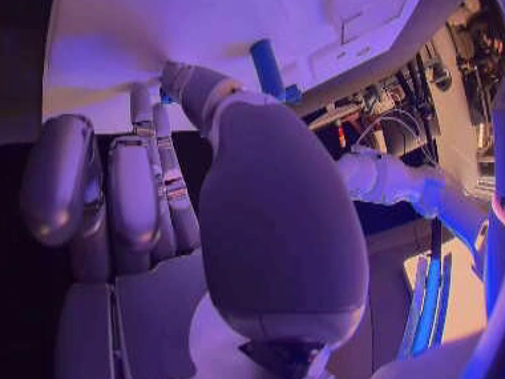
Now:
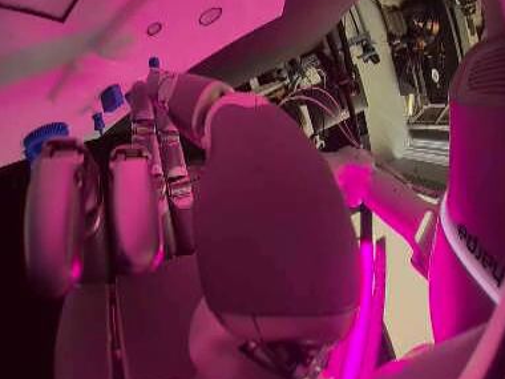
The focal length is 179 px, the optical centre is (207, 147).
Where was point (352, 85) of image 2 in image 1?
[429, 109]
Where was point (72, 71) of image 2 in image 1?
[292, 66]
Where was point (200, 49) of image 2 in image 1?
[340, 70]
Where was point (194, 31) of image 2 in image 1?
[349, 58]
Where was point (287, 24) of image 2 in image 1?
[386, 55]
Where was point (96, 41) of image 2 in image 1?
[316, 53]
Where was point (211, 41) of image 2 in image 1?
[348, 65]
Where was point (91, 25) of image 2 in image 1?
[323, 44]
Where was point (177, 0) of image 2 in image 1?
[357, 41]
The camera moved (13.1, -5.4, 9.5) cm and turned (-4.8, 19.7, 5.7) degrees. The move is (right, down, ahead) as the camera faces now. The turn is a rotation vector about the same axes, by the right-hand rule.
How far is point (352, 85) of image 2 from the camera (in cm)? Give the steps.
Same point in image 1: (429, 109)
Lens distortion: too large to triangulate
Depth ≈ 49.3 cm
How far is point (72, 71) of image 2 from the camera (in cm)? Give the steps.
Same point in image 1: (292, 66)
Lens distortion: too large to triangulate
Depth ≈ 11.5 cm
